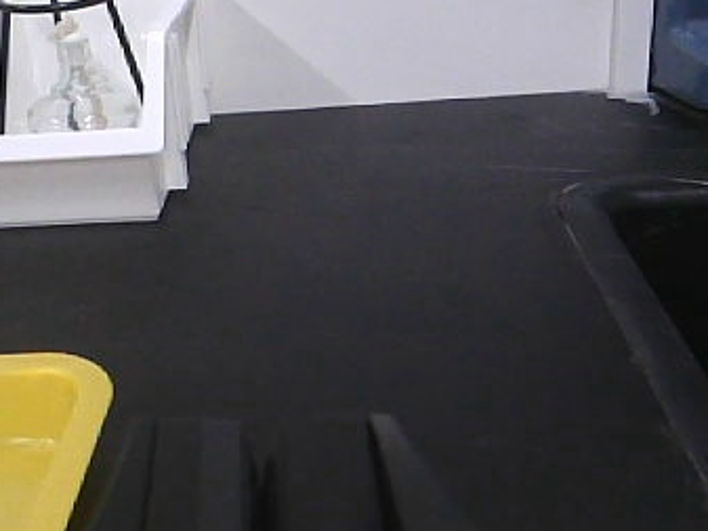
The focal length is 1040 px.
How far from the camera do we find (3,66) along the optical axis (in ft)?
2.102

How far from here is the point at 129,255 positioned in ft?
1.942

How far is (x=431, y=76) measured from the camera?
2.683 feet

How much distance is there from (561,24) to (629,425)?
45.1 centimetres

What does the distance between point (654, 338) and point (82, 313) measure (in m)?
0.279

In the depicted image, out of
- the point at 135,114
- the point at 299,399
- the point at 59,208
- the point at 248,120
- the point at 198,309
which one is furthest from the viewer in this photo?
the point at 248,120

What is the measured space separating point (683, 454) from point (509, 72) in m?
0.464

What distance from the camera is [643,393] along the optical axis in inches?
17.61

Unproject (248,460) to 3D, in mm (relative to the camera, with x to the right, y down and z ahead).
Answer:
(-10, 19, 102)

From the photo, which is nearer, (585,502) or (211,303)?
(585,502)

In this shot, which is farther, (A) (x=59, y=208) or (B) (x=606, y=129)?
(B) (x=606, y=129)

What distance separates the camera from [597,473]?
1.318ft

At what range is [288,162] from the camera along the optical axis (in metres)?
0.714

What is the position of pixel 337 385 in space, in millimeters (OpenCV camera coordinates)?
(-8, 53, 461)

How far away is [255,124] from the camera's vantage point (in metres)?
0.793

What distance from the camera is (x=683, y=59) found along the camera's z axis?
2.444 ft

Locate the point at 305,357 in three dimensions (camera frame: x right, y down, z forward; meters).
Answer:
(-0.022, 0.043, 0.484)

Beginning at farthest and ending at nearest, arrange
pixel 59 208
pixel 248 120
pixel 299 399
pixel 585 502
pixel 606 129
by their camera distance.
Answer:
pixel 248 120 > pixel 606 129 > pixel 59 208 > pixel 299 399 > pixel 585 502

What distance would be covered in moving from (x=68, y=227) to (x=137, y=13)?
0.220 meters

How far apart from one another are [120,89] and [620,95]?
375 millimetres

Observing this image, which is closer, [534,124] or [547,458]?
[547,458]

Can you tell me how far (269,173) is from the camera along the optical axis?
27.55 inches

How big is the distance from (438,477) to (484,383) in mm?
69
